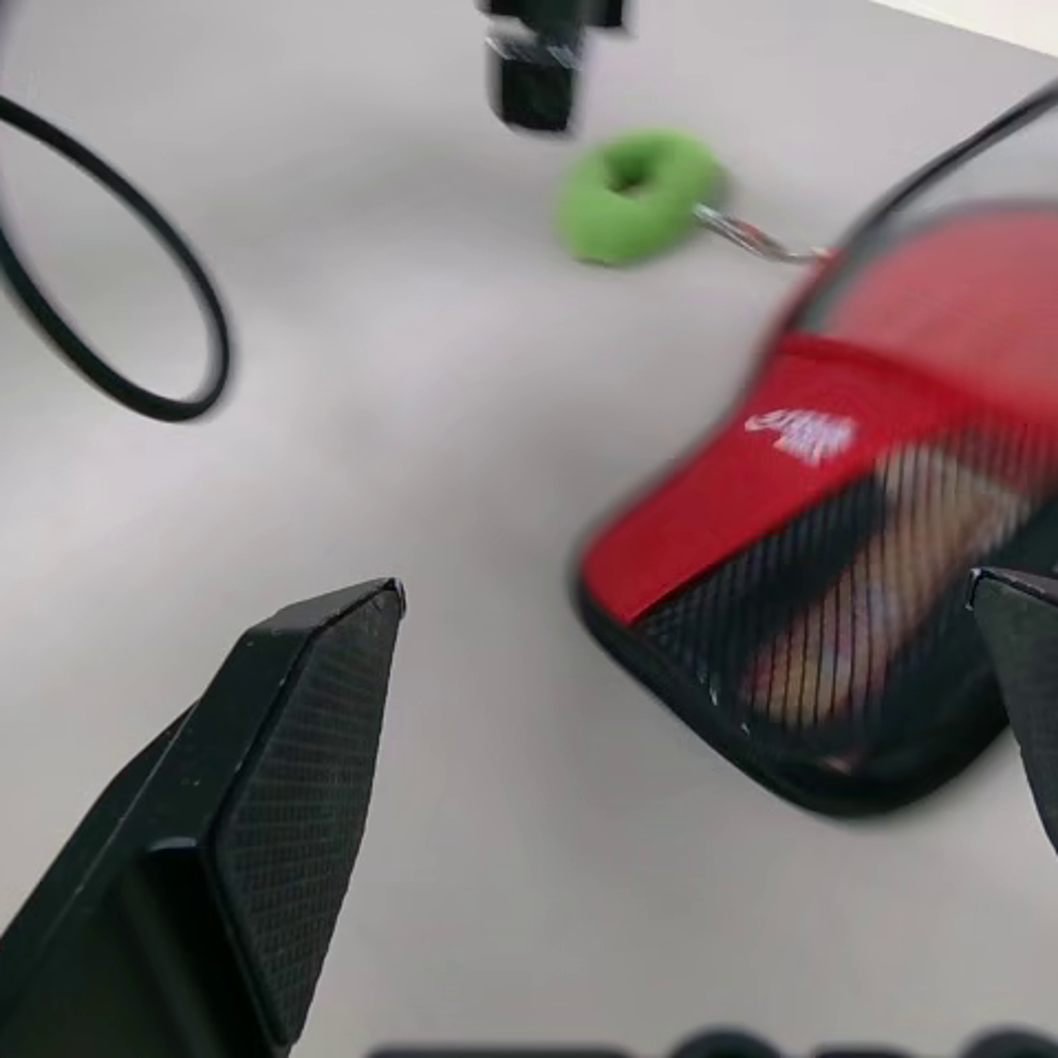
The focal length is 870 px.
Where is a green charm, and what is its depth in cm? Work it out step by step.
Location: (640, 195)
Edge pixels: (561, 235), (717, 157)
Size in the image = sqrt((717 - 561)^2 + (235 - 157)^2) = 174 px
Actual size: about 7.5 cm
Distance = focal length * actual size / size in the image = 870 * 7.5 / 174 = 37.5 cm
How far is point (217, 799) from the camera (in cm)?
6.1
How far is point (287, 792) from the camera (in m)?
0.069
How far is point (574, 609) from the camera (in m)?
0.268
